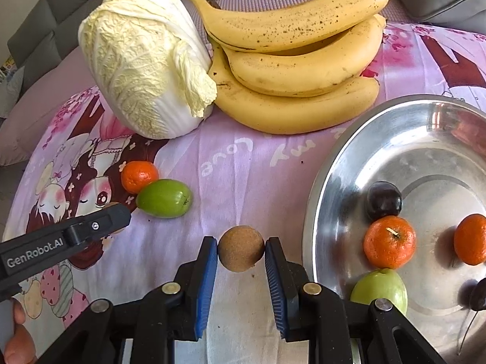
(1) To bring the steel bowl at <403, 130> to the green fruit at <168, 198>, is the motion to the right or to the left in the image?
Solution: left
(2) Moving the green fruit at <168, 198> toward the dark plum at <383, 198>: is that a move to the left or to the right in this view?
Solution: right
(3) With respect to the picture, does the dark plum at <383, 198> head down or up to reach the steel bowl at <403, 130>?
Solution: up
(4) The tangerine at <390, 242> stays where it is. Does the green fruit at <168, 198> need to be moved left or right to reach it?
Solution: right
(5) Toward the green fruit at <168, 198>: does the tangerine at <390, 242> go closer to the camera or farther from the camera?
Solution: farther
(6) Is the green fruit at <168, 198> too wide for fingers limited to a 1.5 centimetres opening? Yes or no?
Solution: yes
